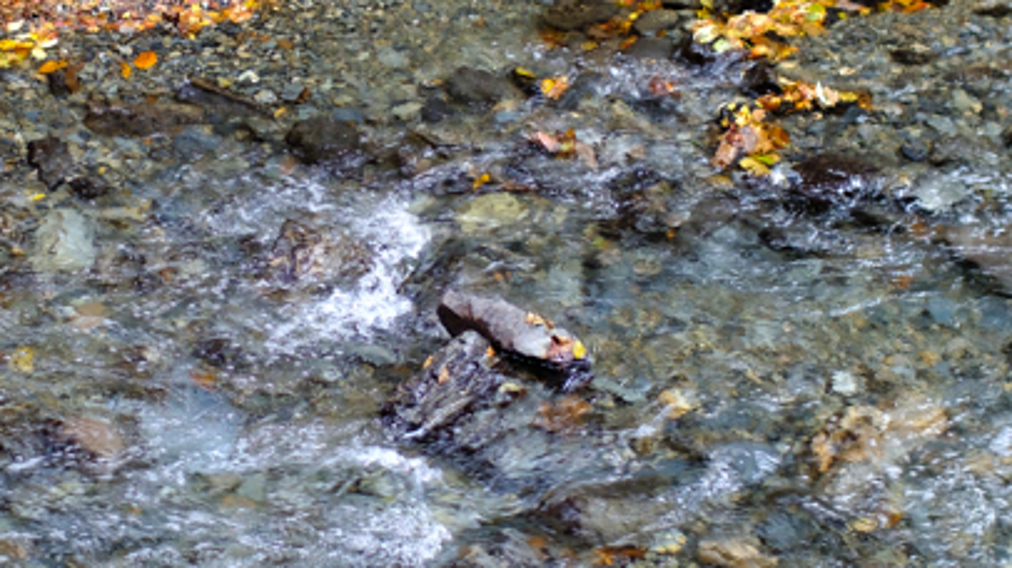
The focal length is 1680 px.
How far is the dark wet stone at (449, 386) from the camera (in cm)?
473.8
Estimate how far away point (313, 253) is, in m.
5.32
